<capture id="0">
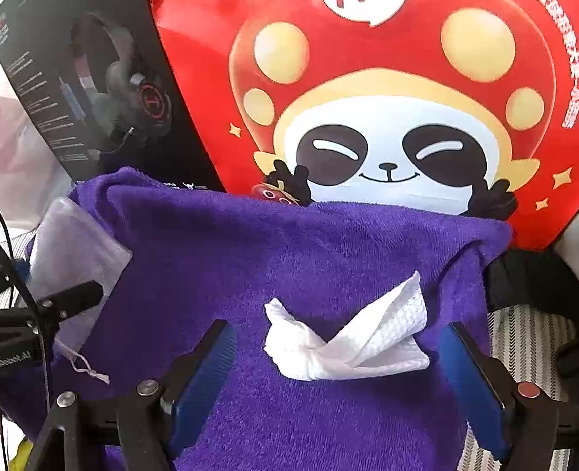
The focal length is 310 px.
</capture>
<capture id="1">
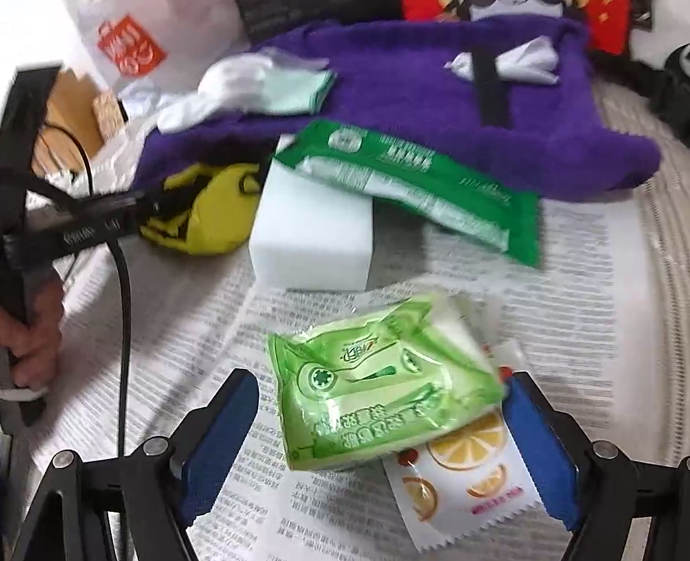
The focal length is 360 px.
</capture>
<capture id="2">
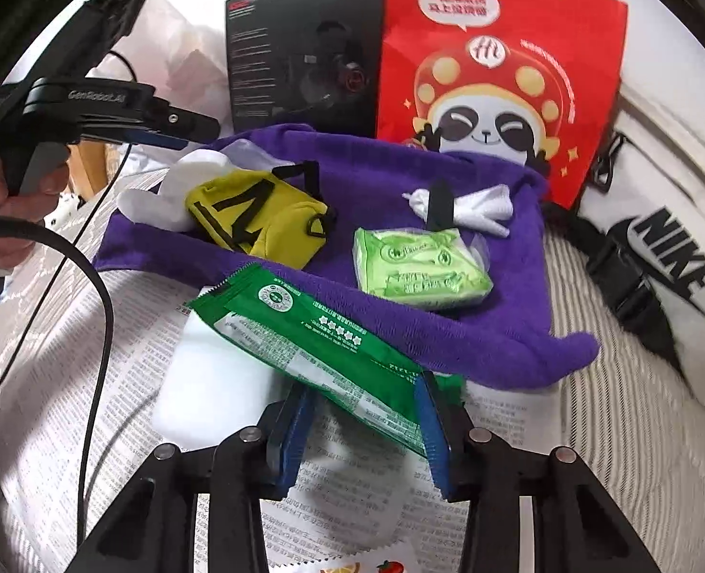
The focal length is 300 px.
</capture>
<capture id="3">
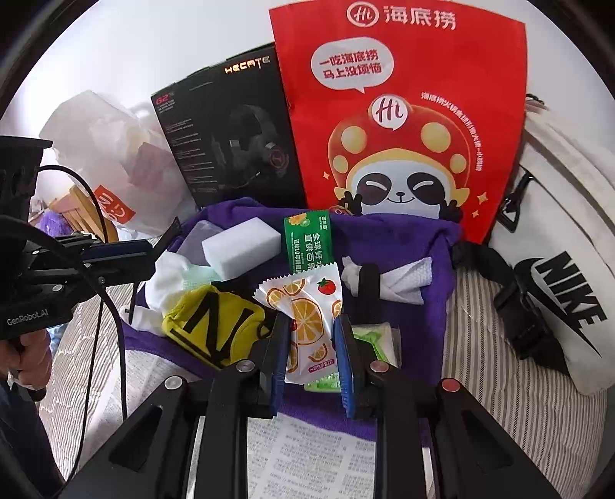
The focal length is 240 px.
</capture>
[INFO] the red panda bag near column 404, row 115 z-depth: 17.0 centimetres
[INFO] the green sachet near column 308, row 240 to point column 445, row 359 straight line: 18.8 centimetres
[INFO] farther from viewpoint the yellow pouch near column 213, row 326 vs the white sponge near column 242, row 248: the white sponge
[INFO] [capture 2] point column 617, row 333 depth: 16.2 centimetres
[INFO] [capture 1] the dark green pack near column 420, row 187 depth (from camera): 15.2 centimetres
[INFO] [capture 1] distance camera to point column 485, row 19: 24.9 centimetres
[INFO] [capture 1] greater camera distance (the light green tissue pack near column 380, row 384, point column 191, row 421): the light green tissue pack near column 380, row 384
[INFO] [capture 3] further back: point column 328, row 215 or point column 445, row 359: point column 328, row 215
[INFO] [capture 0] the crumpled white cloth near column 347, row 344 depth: 14.1 centimetres
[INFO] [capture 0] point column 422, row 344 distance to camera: 14.5 centimetres
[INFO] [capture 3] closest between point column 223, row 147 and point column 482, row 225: point column 482, row 225
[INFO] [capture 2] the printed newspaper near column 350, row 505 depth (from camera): 10.0 centimetres
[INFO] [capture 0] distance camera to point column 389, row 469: 11.8 centimetres
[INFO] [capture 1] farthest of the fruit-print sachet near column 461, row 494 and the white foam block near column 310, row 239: the white foam block
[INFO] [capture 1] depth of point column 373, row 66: 29.4 centimetres
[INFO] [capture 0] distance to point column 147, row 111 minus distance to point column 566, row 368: 6.0 centimetres
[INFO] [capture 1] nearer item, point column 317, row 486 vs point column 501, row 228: point column 317, row 486
